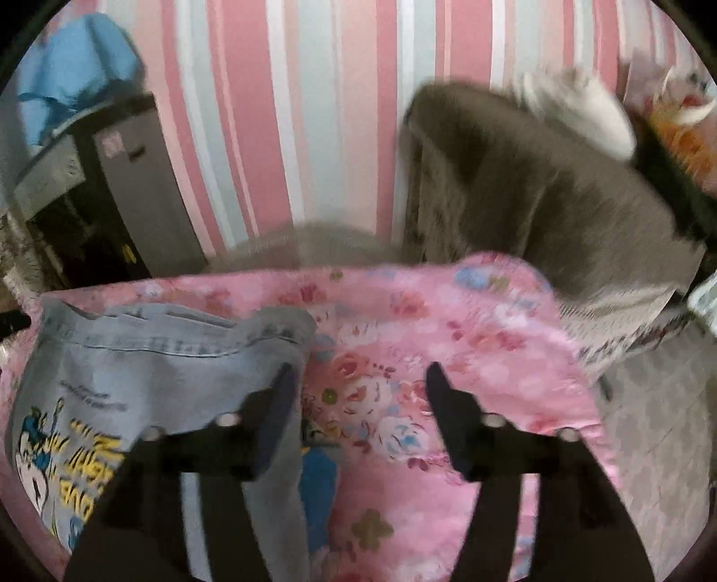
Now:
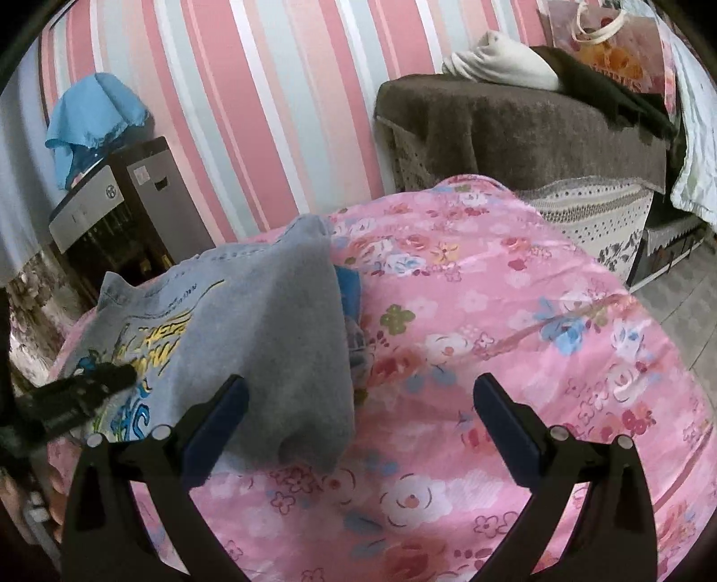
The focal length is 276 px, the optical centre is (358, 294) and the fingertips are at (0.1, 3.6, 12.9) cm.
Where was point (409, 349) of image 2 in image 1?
[377, 570]
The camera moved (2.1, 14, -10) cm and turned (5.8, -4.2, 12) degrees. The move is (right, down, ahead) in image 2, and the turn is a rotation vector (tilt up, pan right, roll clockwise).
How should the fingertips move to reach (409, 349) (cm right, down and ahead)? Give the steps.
Match in image 1: (377, 570)
Lens distortion: too large to triangulate
Depth ≈ 18.7 cm
Right of the camera = (x − centre x) × depth ÷ focal length = (409 − 358) × 18.7 ÷ 276 = 3.5 cm
Down from the camera = (y − centre y) × depth ÷ focal length = (349 − 294) × 18.7 ÷ 276 = 3.7 cm
Offset = (right, down, depth) − fingertips = (3.5, 3.7, 18.7) − (0.1, 3.6, 12.9) = (3.4, 0.1, 5.8) cm
Is that point where the fingertips would close? no
